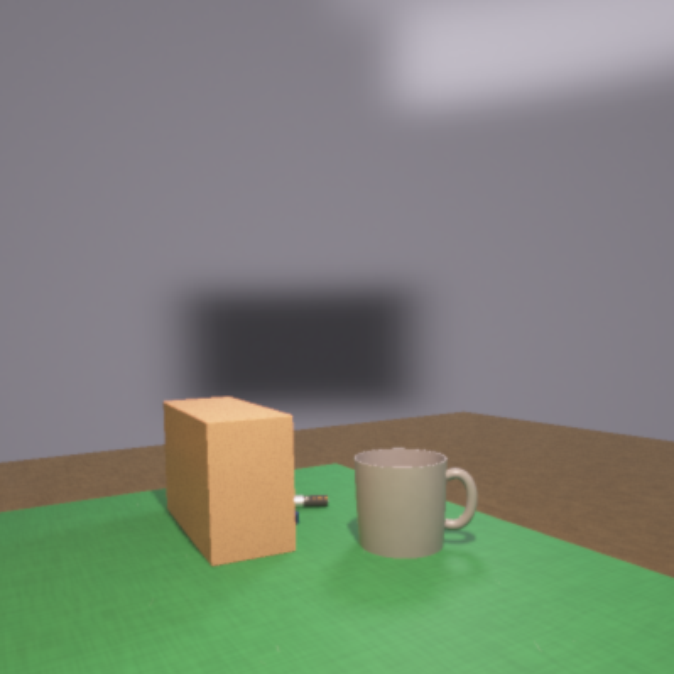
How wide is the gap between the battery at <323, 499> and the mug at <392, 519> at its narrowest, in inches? about 3.8 inches
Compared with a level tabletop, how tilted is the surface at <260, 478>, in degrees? about 90 degrees
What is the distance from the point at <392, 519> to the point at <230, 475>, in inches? about 6.0 inches
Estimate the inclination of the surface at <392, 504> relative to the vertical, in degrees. about 2 degrees
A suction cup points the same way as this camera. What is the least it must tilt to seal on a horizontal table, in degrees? about 90 degrees
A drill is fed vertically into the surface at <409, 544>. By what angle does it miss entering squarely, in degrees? about 86 degrees
